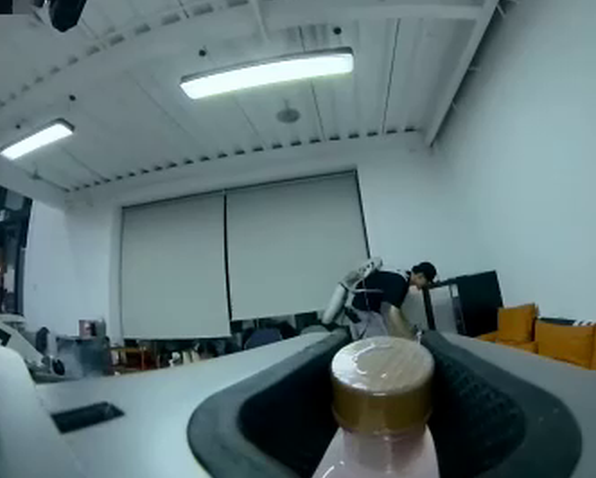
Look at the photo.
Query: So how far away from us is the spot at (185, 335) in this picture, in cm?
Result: 349.4 centimetres
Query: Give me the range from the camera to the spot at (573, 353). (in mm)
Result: 865 millimetres
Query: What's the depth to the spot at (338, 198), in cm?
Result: 335.7 centimetres
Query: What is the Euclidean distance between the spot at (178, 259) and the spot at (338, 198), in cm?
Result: 225.0 centimetres
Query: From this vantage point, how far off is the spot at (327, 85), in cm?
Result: 224.8 centimetres
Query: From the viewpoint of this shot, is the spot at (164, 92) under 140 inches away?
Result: yes
